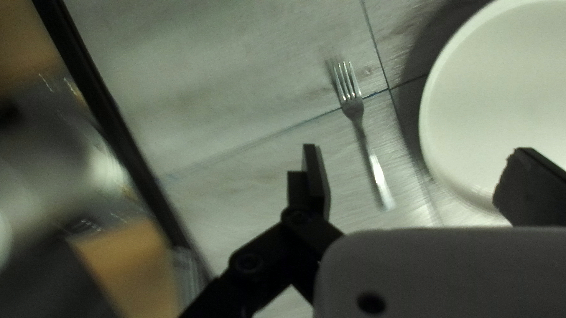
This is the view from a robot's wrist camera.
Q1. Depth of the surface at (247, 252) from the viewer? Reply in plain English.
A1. The z-distance from the camera to the surface at (247, 252) is 4 in.

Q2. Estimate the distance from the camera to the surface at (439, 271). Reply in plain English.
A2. The picture puts the surface at (439, 271) at a depth of 3 in.

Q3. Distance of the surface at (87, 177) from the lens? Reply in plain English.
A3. The surface at (87, 177) is at a depth of 14 in.

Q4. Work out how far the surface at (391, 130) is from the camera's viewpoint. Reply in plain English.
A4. Measured from the camera, the surface at (391, 130) is 13 in away.

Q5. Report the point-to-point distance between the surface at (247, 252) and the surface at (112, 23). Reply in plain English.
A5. Between the surface at (247, 252) and the surface at (112, 23), the distance is 12 in.

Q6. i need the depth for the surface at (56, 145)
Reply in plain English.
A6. From where the picture was taken, the surface at (56, 145) is about 13 in away.

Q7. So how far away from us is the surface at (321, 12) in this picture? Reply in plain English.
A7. The surface at (321, 12) appears at a camera distance of 12 in.

